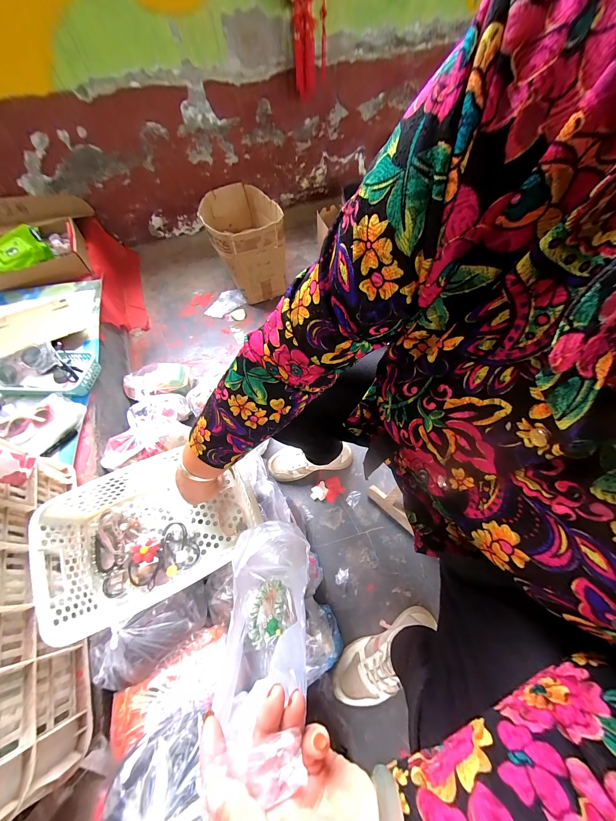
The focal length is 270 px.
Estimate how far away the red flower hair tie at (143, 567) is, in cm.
42.8
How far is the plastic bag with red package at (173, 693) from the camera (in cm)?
38.5
